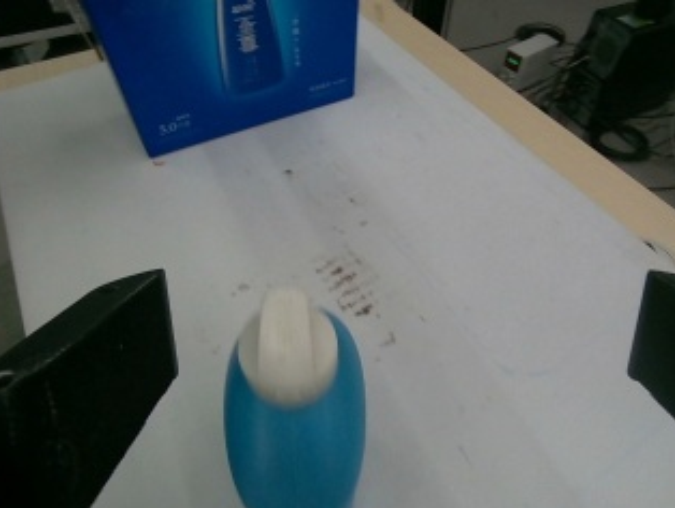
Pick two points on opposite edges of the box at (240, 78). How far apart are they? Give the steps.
Actual span ≈ 24.8 cm
Edges: (117, 78), (353, 78)
Span in the image = 353 − 117 = 236 px
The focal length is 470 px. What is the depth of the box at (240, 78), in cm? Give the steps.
Depth = focal length × actual span ÷ span in the image = 470 × 24.8 ÷ 236 = 49.4 cm
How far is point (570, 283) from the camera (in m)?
0.402
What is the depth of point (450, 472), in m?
0.305
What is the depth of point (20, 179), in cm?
46.5
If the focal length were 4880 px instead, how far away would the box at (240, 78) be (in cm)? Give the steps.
Depth = focal length × actual span ÷ span in the image = 4880 × 24.8 ÷ 236 = 512.8 cm
